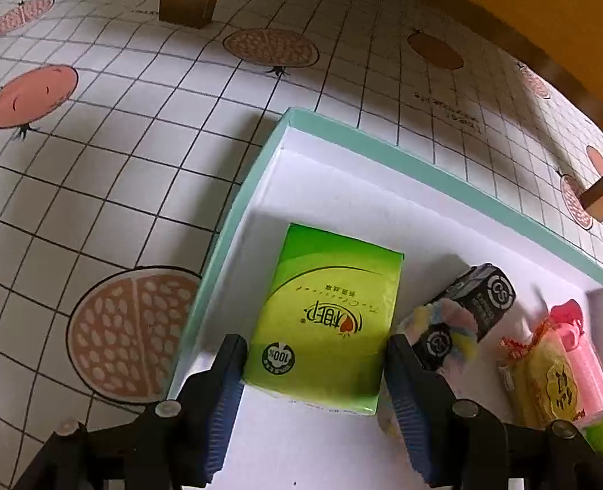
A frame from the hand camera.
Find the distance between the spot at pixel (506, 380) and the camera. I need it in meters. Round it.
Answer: Close to 0.16 m.
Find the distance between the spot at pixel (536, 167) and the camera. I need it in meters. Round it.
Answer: Close to 0.27 m.
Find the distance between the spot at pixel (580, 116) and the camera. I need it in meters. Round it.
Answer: Close to 0.40 m.
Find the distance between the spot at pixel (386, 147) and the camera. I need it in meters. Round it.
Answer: Close to 0.18 m.
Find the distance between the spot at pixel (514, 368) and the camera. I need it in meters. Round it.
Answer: Close to 0.16 m.
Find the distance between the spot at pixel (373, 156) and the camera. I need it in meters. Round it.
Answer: Close to 0.18 m.
